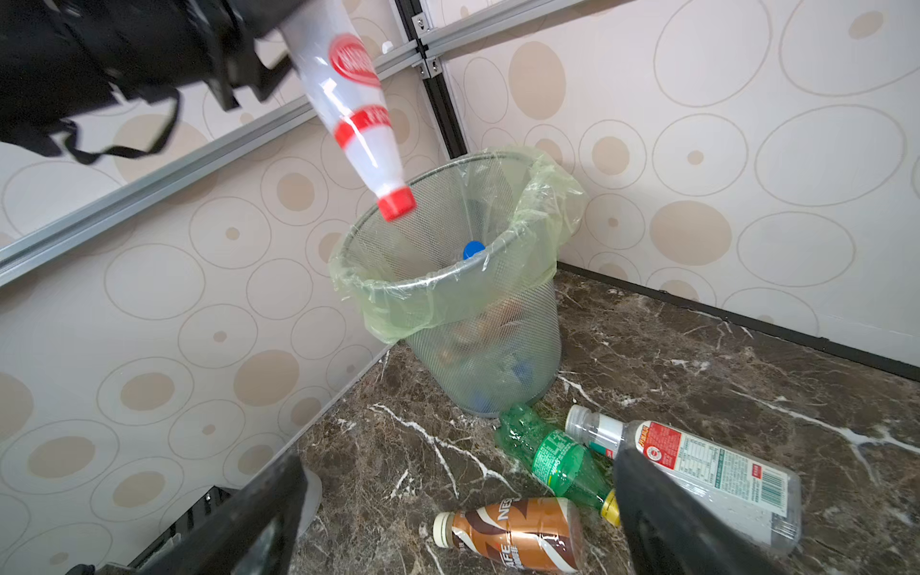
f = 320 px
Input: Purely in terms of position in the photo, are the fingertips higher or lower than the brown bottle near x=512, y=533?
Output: Higher
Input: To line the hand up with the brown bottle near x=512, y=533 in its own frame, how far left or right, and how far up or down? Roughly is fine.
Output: Right: 5 cm; down: 27 cm
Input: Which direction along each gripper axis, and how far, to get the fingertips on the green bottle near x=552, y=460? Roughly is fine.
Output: Right: 10 cm; down: 24 cm; forward: 18 cm
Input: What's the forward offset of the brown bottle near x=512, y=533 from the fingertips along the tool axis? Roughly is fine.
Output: 12 cm
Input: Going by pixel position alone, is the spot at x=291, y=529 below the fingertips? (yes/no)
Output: Yes
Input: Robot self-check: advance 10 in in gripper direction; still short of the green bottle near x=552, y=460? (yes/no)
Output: No
